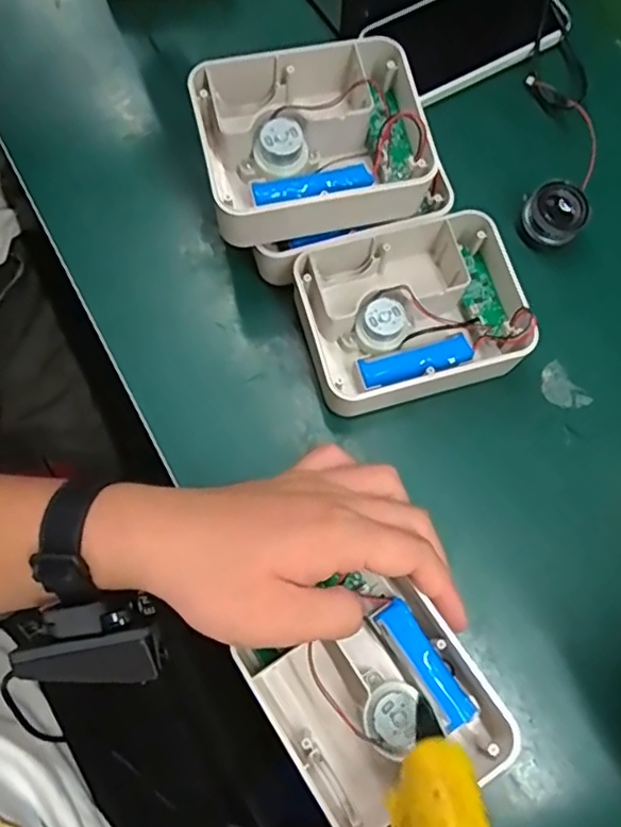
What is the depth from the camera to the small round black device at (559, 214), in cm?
42.2
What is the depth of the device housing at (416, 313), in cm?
39.6
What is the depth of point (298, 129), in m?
0.35
